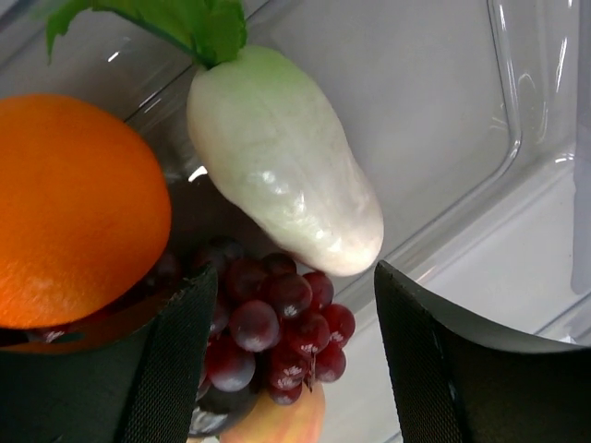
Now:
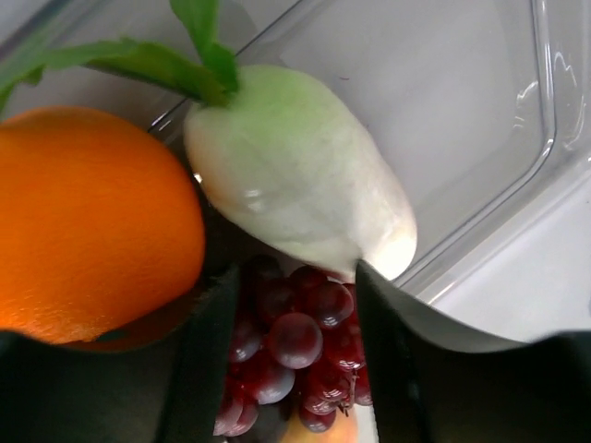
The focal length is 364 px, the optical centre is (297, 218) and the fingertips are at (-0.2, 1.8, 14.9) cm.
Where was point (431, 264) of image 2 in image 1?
[412, 249]
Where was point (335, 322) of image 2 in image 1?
[295, 311]
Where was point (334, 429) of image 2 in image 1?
[300, 405]
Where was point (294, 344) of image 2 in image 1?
[254, 331]
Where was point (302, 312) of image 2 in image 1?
[263, 300]
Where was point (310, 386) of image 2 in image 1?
[273, 364]
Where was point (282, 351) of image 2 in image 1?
[243, 336]
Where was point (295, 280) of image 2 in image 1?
[265, 263]
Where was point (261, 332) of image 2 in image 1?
[230, 310]
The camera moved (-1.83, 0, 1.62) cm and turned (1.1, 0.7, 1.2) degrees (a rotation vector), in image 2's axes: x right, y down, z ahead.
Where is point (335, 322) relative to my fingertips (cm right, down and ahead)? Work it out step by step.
Match in image 1: (295, 311)
Lens distortion: small
Without the rotation = (295, 311) rotated by (-1.1, -0.7, -1.2) degrees = (293, 319)
Disparity in x = 293 - 335 = -42 px
Pixels from centre = 293 - 297 = -4 px
Depth = (focal length · move right - pixels from centre · move ahead) / disparity = (364 · (-1.83) - (-4) · 1.62) / (-42) = (-666.12 - (-6.48)) / (-42) = -659.64 / (-42) = 15.7 cm
Right of the camera = (x - centre x) · depth / focal length = (335 - 297) · 15.7 / 364 = 1.6 cm
Down from the camera = (y - centre y) · depth / focal length = (322 - 218) · 15.7 / 364 = 4.5 cm
Offset = (right, down, depth) - fingertips = (1.6, 4.5, 15.7) - (-0.2, 1.8, 14.9) = (1.8, 2.7, 0.8) cm
Is that point where the fingertips would close? no
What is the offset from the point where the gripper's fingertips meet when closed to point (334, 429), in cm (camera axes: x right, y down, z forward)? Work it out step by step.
Match in image 1: (300, 405)
Lens distortion: small
Without the rotation = (300, 405) rotated by (-1.1, -0.7, -1.2) degrees = (300, 414)
Disparity in x = 300 - 334 = -34 px
Pixels from centre = 300 - 297 = 3 px
Depth = (focal length · move right - pixels from centre · move ahead) / disparity = (364 · (-1.83) - 3 · 1.62) / (-34) = (-666.12 - 4.86) / (-34) = -670.98 / (-34) = 19.7 cm
Right of the camera ≈ 2.0 cm
Down from the camera ≈ 11.6 cm
Offset = (right, down, depth) - fingertips = (2.0, 11.6, 19.7) - (-0.2, 1.8, 14.9) = (2.2, 9.8, 4.8) cm
Is that point where the fingertips would close? no
